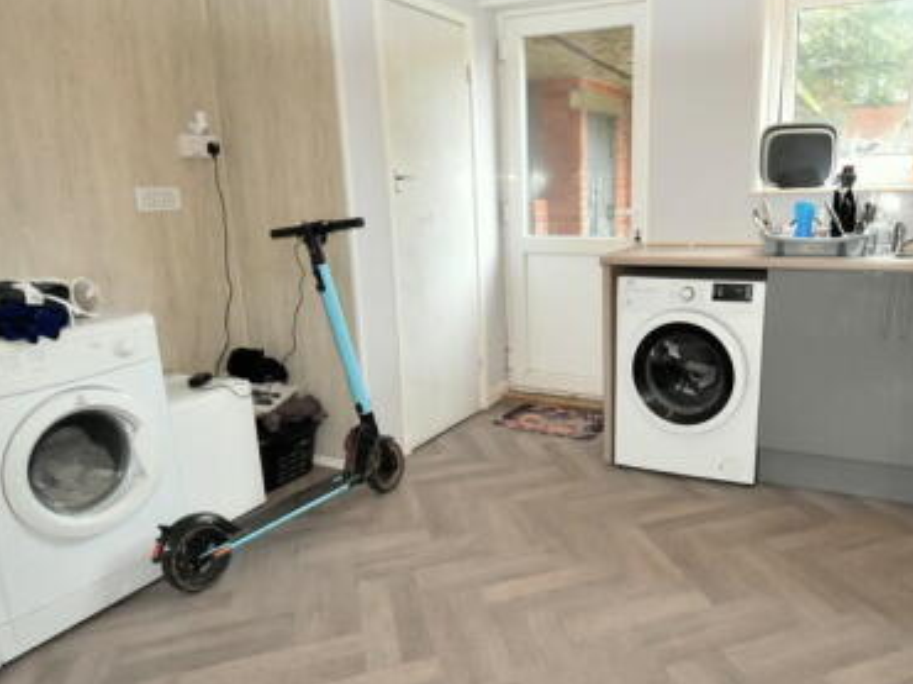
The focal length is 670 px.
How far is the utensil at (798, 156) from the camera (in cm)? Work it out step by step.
Edge pixels: (758, 156), (836, 156)
Actual size ~ 36.1 cm
Size in the image = 836 - 758 = 78 px
Depth = focal length * actual size / size in the image = 670 * 36.1 / 78 = 310.1 cm
